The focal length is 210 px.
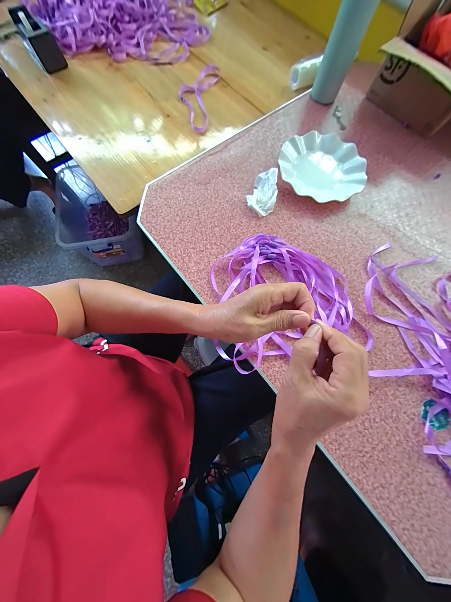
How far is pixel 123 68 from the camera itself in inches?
22.99

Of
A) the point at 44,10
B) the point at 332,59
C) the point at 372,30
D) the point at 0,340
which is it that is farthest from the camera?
the point at 44,10

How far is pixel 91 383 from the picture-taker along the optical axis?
220 millimetres

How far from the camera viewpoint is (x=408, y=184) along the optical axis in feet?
1.527

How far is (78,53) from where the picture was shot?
0.583 m

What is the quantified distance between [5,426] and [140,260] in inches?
47.51

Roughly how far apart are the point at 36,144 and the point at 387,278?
5.120 ft

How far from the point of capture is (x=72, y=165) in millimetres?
1068

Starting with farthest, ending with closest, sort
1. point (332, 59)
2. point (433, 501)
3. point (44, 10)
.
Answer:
1. point (44, 10)
2. point (332, 59)
3. point (433, 501)

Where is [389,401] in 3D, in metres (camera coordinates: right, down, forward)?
(0.270, 0.166, 0.341)

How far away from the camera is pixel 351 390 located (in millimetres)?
177

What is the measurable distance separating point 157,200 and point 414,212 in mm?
551

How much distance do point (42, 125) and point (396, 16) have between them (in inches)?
51.19

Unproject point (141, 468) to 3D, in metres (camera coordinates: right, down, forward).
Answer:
(-0.089, 0.177, 0.218)

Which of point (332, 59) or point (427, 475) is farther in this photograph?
point (332, 59)

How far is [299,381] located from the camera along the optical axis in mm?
199

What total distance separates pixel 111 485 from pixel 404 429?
418mm

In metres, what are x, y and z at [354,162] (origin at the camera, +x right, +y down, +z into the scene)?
(0.282, -0.304, 0.452)

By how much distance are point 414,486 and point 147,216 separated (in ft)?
2.103

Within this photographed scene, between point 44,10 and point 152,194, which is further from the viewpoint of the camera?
point 44,10

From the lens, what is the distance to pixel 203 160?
0.463m

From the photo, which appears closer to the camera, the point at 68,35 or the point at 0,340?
the point at 0,340

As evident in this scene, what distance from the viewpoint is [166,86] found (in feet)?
1.821
